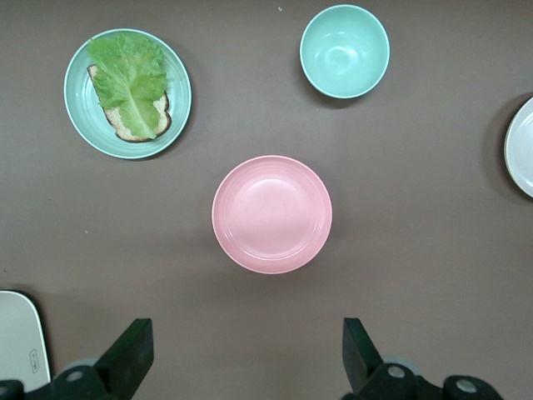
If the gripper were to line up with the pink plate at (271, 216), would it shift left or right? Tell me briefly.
Right, that's it.
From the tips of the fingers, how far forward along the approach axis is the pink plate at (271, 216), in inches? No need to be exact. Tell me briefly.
Something like 15 inches.
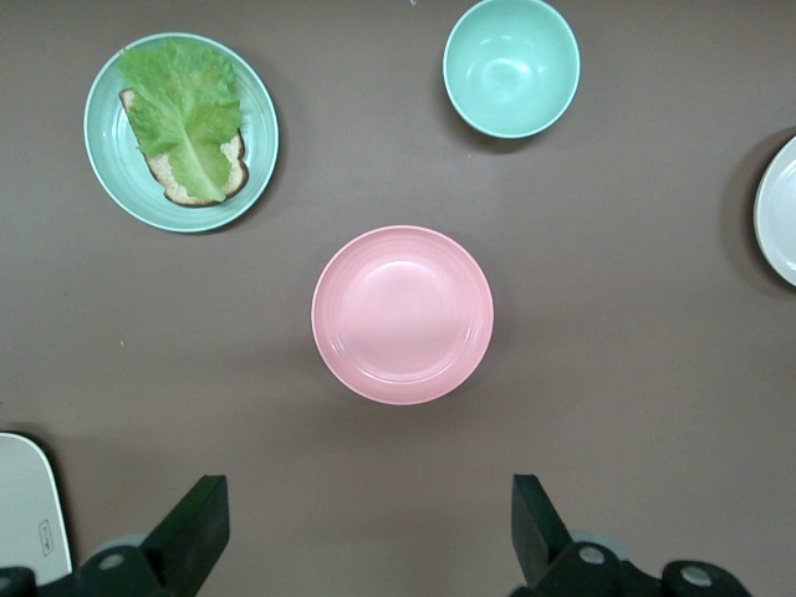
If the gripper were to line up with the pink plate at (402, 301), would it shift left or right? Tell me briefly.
Right, that's it.
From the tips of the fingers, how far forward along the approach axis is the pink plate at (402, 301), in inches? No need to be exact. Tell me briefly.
Something like 15 inches.
